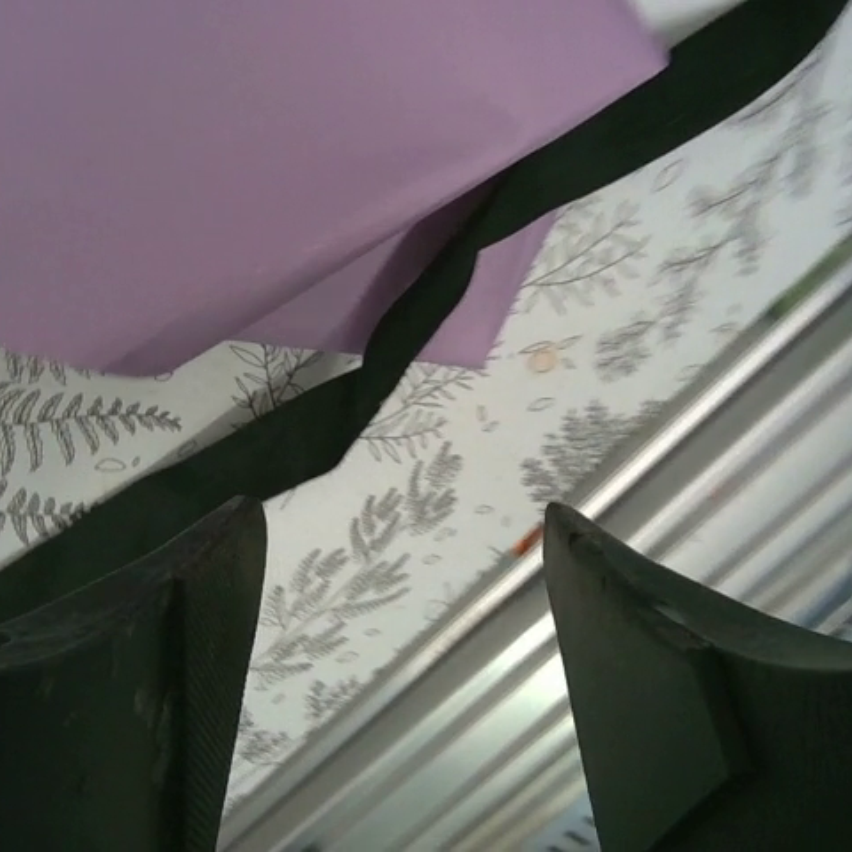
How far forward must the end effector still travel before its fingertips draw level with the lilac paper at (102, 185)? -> Close to 3.9 centimeters.
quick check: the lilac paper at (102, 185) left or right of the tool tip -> The answer is left.
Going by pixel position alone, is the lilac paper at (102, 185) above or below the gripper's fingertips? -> The lilac paper at (102, 185) appears above the gripper's fingertips in the photo.
